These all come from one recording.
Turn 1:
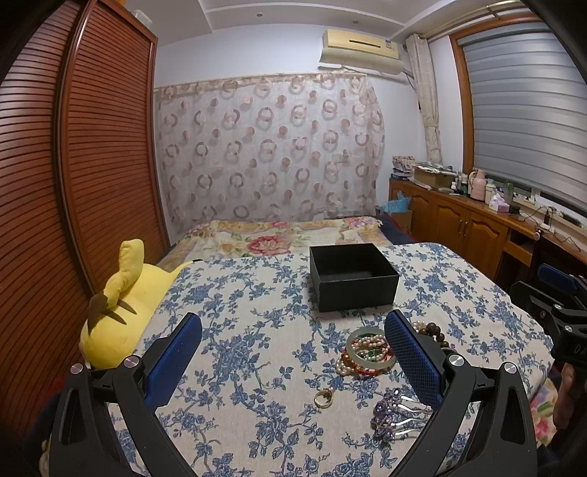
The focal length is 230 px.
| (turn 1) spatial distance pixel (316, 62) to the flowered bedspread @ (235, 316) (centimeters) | 242.0 |
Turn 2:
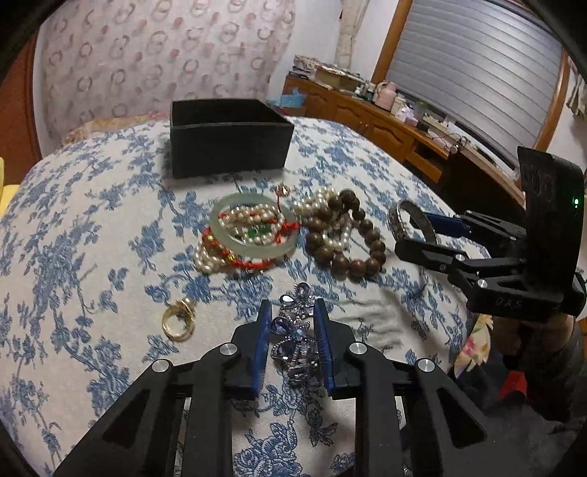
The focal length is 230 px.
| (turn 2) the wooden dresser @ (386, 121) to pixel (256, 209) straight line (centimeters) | 144.4 |
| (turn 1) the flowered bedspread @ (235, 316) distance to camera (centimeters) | 33.9 |
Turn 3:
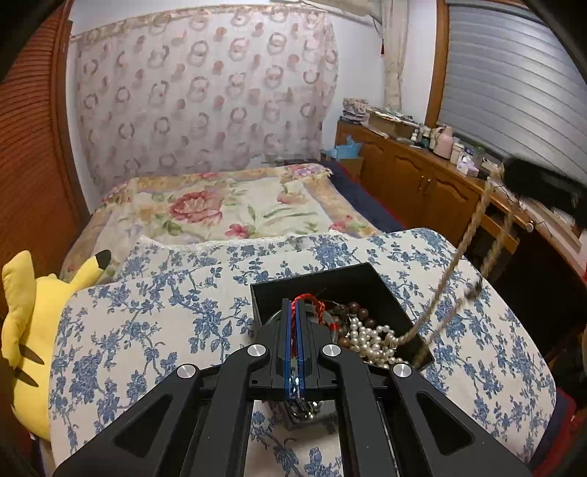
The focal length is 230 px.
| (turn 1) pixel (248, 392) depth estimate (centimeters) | 21.3 |
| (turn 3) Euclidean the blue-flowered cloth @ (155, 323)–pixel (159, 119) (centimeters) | 185.0 |
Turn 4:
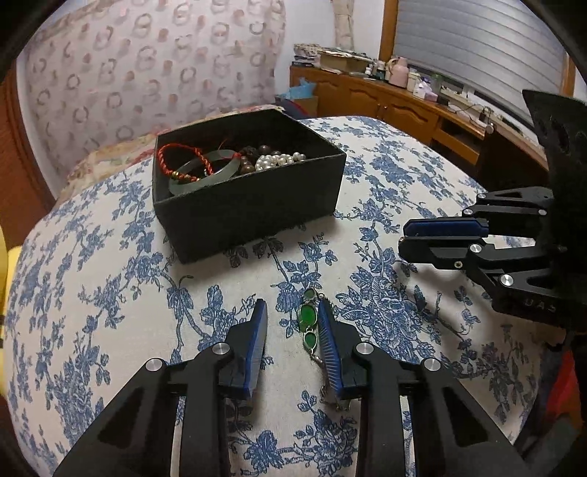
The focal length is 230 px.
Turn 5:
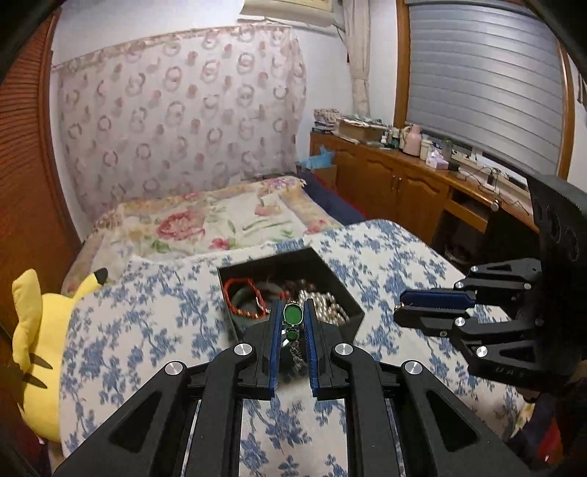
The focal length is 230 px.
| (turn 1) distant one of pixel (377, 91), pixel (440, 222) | pixel (377, 91) |
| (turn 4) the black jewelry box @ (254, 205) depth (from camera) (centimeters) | 13.9 |
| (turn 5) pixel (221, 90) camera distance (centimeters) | 150.4 |
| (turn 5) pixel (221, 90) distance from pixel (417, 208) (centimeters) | 180.8 |
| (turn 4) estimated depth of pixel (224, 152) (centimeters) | 20.1 |
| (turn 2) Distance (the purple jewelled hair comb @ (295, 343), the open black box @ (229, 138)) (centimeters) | 18.8 |
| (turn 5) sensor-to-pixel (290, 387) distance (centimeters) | 20.2 |
